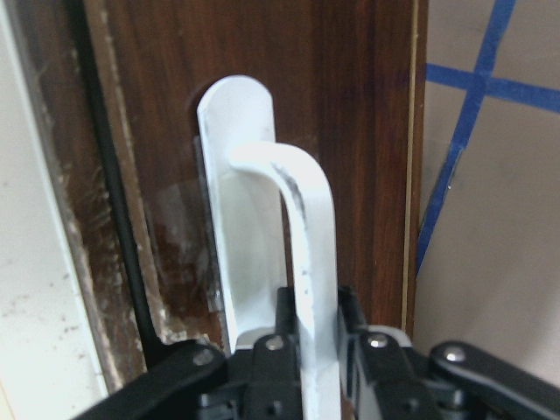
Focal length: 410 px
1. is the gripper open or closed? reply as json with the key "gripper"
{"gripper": "closed"}
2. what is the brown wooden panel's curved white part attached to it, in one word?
handle
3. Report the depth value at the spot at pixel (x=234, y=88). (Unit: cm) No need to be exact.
13 centimetres
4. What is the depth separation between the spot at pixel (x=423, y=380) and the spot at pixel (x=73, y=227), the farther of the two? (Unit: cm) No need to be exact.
3 centimetres
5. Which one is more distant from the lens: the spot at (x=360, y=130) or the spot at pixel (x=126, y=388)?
the spot at (x=360, y=130)
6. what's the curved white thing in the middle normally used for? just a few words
pulling something open
